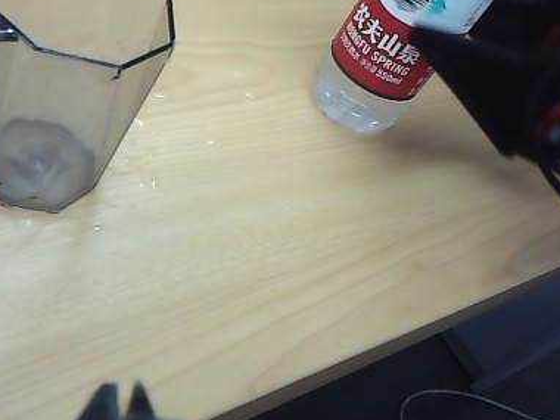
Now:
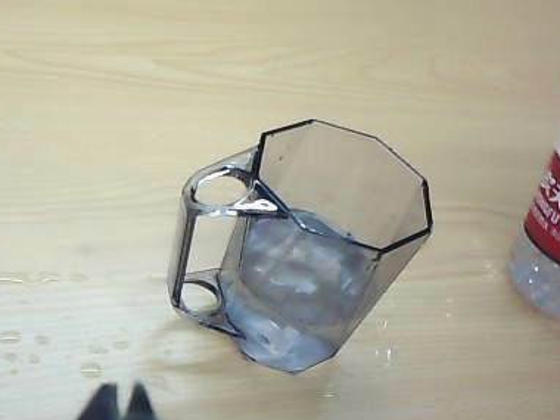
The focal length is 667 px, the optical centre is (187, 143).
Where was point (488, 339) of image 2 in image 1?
[246, 159]
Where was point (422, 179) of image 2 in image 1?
out of view
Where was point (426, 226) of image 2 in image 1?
[168, 41]
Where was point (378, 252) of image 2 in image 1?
[117, 69]
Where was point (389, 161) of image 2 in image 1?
out of view
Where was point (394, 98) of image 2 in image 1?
out of view
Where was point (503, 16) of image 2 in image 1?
out of view
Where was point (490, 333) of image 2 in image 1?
[247, 153]
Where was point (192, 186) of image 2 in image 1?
out of view
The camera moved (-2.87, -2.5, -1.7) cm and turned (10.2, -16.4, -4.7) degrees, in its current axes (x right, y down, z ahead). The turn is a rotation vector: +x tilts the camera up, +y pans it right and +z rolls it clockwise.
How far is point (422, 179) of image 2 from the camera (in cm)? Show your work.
Match in image 1: out of view, so can't triangulate
Estimated depth ≈ 29.7 cm
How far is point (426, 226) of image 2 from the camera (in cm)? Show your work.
Match in image 1: (168, 41)
Lens distortion: small
With the camera's turn undone = (168, 41) rotated by (-10.2, 16.4, 4.7) degrees = (366, 167)
Disparity in x = 366 - 426 = -60 px
Pixels from centre = 366 - 187 = 179 px
Depth = (focal length × move right - pixels from centre × move ahead) / disparity = (667 × (-2.87) - 179 × (-1.7)) / (-60) = (-1914.29 - (-304.3)) / (-60) = -1609.99 / (-60) = 26.8 cm
